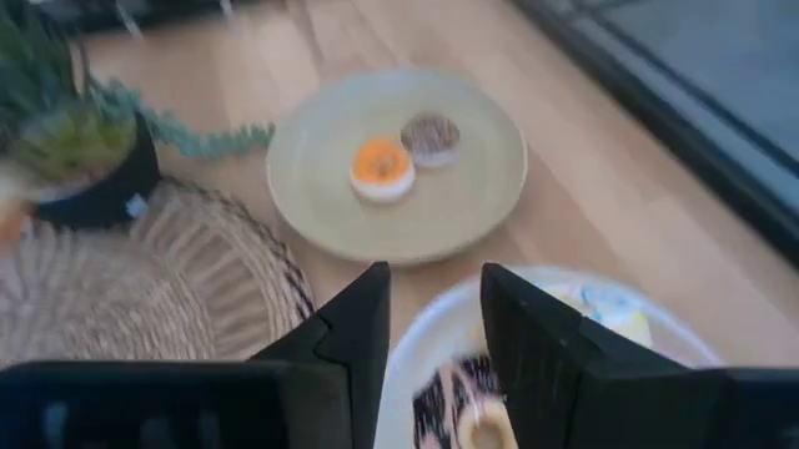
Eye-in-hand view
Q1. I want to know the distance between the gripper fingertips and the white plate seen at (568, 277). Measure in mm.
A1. 167 mm in a straight line.

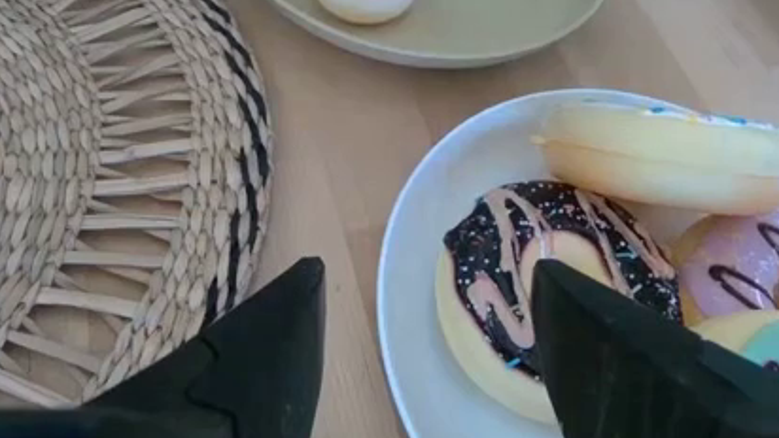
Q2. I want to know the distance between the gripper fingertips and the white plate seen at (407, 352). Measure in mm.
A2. 94 mm in a straight line.

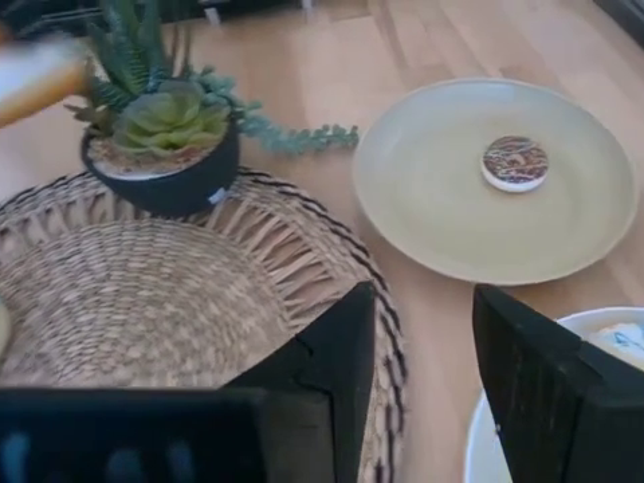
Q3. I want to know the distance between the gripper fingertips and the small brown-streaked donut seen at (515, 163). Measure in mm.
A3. 241 mm in a straight line.

